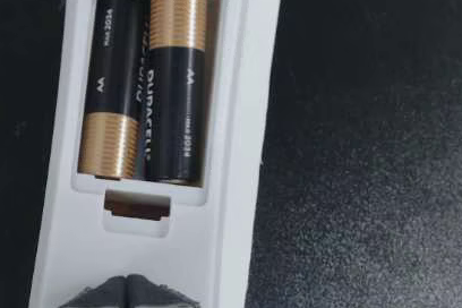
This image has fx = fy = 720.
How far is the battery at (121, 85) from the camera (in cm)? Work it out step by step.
Actual span ≈ 1.5 cm
Edge pixels: (88, 82), (144, 88)
Apparent span = sqrt((144 - 88)^2 + (88 - 82)^2) = 56 px
Distance = focal length * actual span / apparent span = 720 * 1.5 / 56 = 19.3 cm
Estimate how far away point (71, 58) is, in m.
0.176
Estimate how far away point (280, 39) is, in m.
0.202
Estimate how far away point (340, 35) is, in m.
0.202
